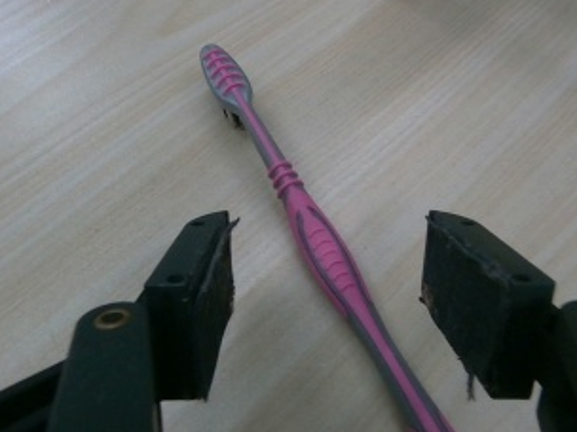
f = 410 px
The range from the camera to the surface at <219, 127> is 15.2 cm.
Looking at the surface at <194, 372> and the surface at <38, 319>, the one further back is the surface at <38, 319>.
The surface at <285, 216> is at a depth of 13.7 cm.
In this image, the depth of the surface at <346, 118> is roughly 15.1 cm.
distance from the surface at <481, 313> to the surface at <194, 372> is roughly 5.2 cm
The image puts the surface at <481, 313> at a depth of 7.4 cm.
